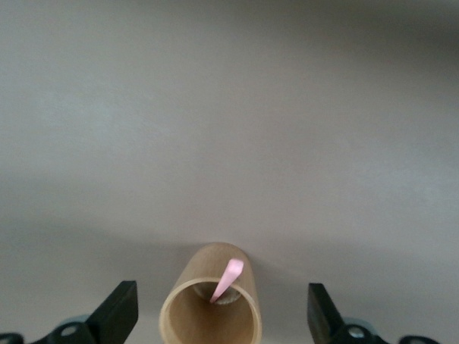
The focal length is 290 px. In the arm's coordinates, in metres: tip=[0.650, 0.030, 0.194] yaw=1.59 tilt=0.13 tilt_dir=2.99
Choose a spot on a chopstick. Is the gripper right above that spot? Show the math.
Chopstick: at (227, 279)
Spot straight below the gripper: (228, 263)
Error right in the picture ≈ 0.000 m
Error up in the picture ≈ -0.014 m
Picture right, in the arm's axes = (cos(yaw), sin(yaw)) = (cos(1.59), sin(1.59)) = (-0.019, 1.000)
Picture up, in the arm's axes = (-sin(yaw), cos(yaw)) = (-1.000, -0.019)
Move = error right × picture right + error up × picture up = 0.000 × (-0.019, 1.000) + (-0.014) × (-1.000, -0.019) = (0.014, 0.000) m
Goal = tip + move = (0.650, 0.030) + (0.014, 0.000) = (0.664, 0.030) m
Distance to move = √(0.014² + 0.000²) = 0.014 m
Lined up (within 0.02 m)? 0.014 < 0.02, so yes
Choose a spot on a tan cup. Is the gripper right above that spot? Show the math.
Tan cup: at (199, 326)
Spot straight below the gripper: (228, 263)
Error right in the picture ≈ -0.032 m
Error up in the picture ≈ -0.079 m
Picture right, in the arm's axes = (cos(yaw), sin(yaw)) = (cos(1.59), sin(1.59)) = (-0.019, 1.000)
Picture up, in the arm's axes = (-sin(yaw), cos(yaw)) = (-1.000, -0.019)
Move = error right × picture right + error up × picture up = -0.032 × (-0.019, 1.000) + (-0.079) × (-1.000, -0.019) = (0.080, -0.030) m
Goal = tip + move = (0.650, 0.030) + (0.080, -0.030) = (0.730, 0.000) m
Distance to move = √(0.080² + (-0.030)²) = 0.085 m
Lined up (within 0.02 m)? 0.085 ≥ 0.02, so no
